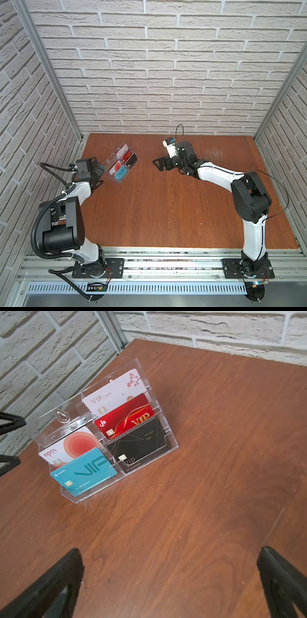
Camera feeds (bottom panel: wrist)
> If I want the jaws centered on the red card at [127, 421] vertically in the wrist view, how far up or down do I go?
Up 0.6 centimeters
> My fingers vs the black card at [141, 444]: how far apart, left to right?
Left 4.2 centimeters
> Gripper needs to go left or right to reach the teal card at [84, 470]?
Left
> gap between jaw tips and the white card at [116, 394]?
~23.4 centimeters
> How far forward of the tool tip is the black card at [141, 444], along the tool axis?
~19.3 centimeters
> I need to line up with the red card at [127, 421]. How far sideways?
Left 6.3 centimeters
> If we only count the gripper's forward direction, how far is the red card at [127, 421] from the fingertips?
~20.9 centimeters
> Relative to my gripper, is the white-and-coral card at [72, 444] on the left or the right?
Left
